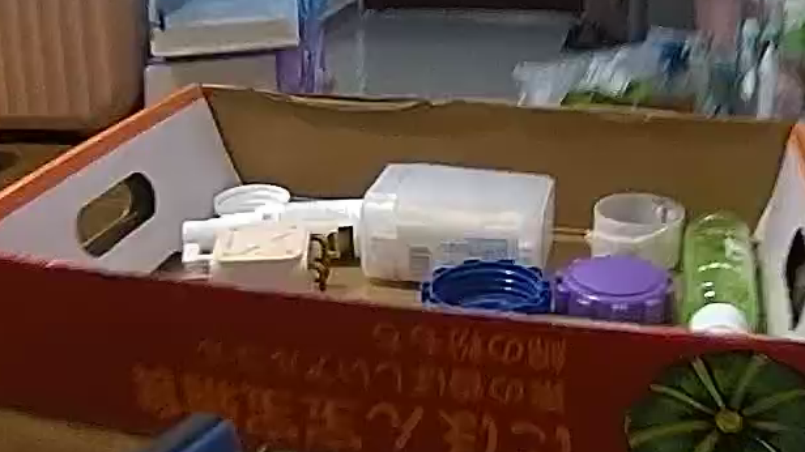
Camera distance of the white plastic container at (x=429, y=214) in m? Number only.
0.434
length the white plastic container at (x=429, y=214) please
(Unit: m) Number only.
0.087
Range to the orange-rimmed cardboard box in m? Number only.
0.307
